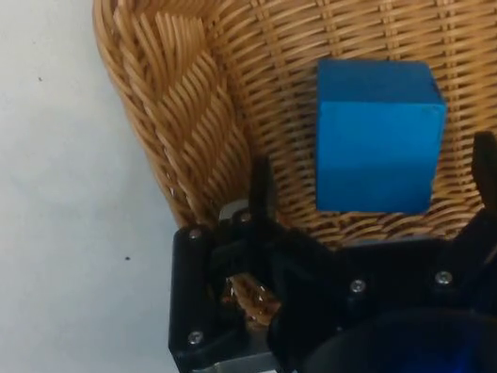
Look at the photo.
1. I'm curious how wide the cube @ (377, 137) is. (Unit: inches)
~2.0 inches
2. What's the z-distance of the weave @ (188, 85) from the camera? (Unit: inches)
~9.7 inches
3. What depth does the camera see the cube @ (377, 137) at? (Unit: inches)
~9.0 inches
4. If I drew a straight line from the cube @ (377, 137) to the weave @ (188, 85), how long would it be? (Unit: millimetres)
~85 millimetres
